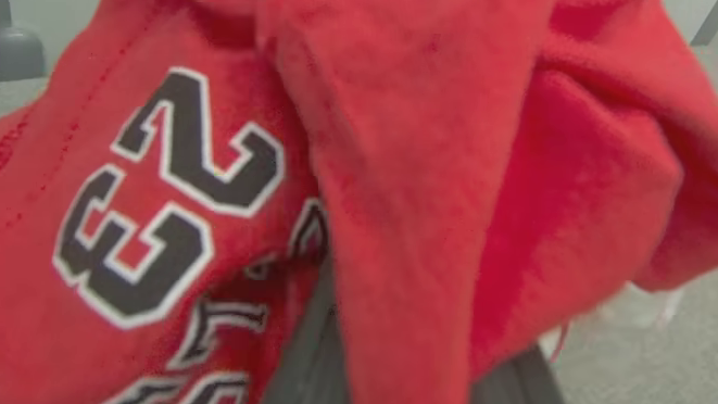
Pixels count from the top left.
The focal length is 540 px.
[request] Point <10, 36> is it farther from camera than point <647, 363>? Return a boolean.
[reply] true
[request] Point <687, 365> is it farther from camera than point <9, 36>? Return a boolean.
[reply] false
[request] Point <2, 10> is it farther from camera than point <691, 332>? Return a boolean.
[reply] true
